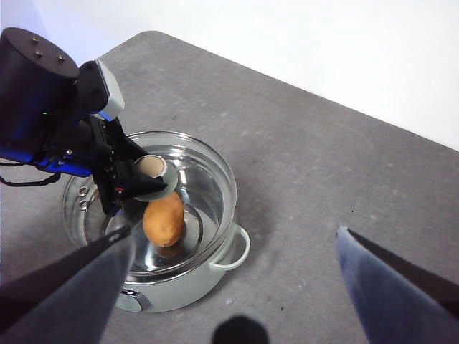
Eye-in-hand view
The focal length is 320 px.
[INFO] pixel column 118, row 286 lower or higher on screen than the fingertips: Lower.
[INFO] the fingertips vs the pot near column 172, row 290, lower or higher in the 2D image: Higher.
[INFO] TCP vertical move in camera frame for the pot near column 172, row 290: Down.
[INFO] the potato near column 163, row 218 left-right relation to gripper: Left.
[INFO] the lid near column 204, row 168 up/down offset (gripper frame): Down: 0.11 meters.
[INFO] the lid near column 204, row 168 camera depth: 0.53 meters.
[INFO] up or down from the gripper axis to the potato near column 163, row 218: Down.
